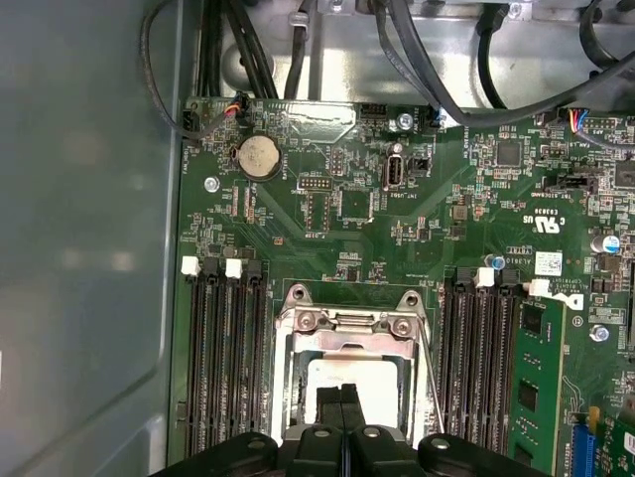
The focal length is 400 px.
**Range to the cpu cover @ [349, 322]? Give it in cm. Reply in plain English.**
The distance from the camera to the cpu cover @ [349, 322] is 18.9 cm.

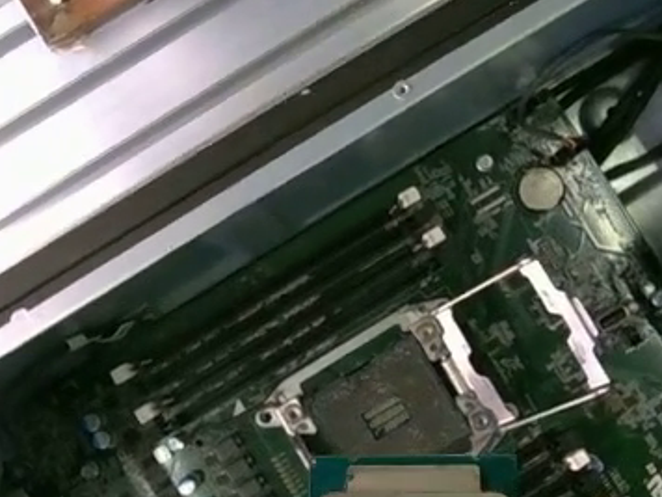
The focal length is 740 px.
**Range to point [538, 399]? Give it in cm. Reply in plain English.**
The distance from the camera to point [538, 399] is 32.8 cm.

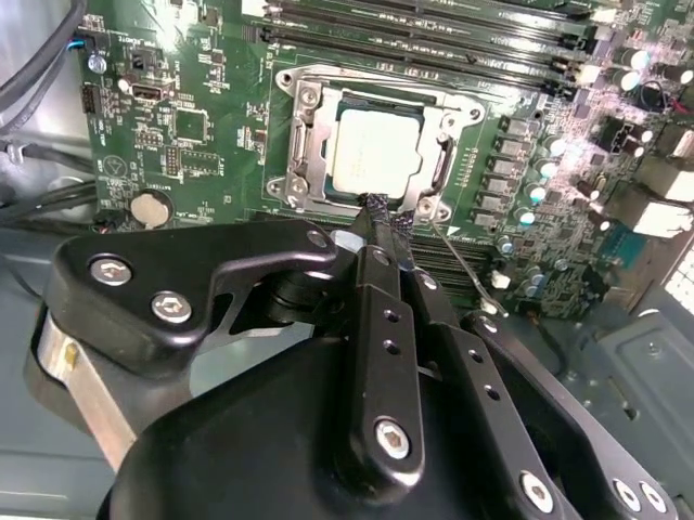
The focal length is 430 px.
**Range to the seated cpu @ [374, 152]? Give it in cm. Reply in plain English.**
The distance from the camera to the seated cpu @ [374, 152] is 21.4 cm.

